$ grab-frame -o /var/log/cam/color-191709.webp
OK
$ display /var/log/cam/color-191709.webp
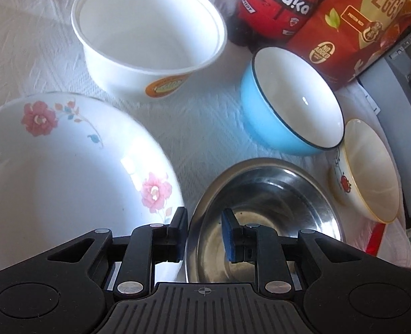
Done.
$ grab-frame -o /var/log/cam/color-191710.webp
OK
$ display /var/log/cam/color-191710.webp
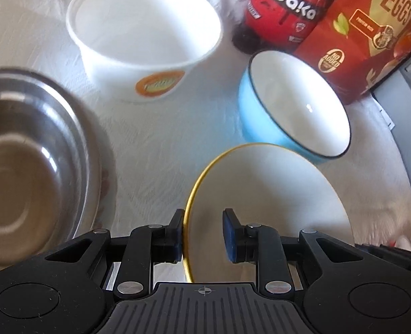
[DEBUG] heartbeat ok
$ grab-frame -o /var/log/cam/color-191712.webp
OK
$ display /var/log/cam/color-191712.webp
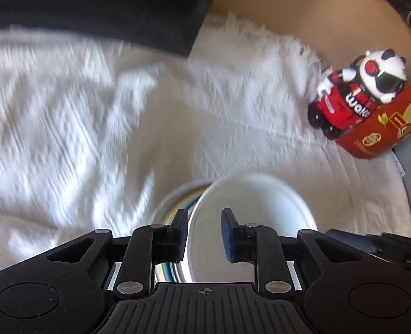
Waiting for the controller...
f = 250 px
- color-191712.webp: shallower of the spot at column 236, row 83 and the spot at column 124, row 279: the spot at column 124, row 279
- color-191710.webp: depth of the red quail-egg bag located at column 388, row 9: 0.21 metres
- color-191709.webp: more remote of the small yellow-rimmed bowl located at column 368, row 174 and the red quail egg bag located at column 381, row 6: the small yellow-rimmed bowl
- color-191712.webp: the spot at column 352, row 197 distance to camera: 0.47 metres
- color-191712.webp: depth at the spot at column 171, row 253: 0.10 metres
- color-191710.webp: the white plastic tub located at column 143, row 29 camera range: 0.25 metres
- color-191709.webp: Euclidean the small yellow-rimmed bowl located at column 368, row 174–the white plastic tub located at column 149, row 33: 0.38 metres
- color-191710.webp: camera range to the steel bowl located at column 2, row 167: 0.16 metres
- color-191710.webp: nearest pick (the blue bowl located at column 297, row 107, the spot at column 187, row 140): the spot at column 187, row 140
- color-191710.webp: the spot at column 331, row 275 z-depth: 0.06 metres
